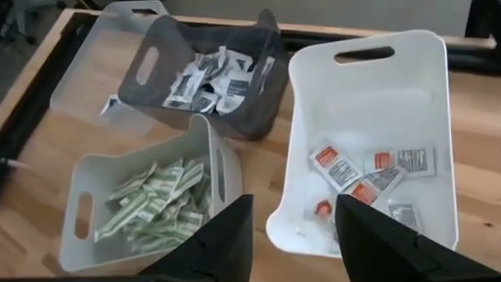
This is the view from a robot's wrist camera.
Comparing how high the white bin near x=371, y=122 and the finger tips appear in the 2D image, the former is higher.
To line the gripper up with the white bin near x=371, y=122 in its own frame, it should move 9.9 cm to the right and 3.4 cm down.
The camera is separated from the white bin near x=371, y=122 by 34.1 cm.
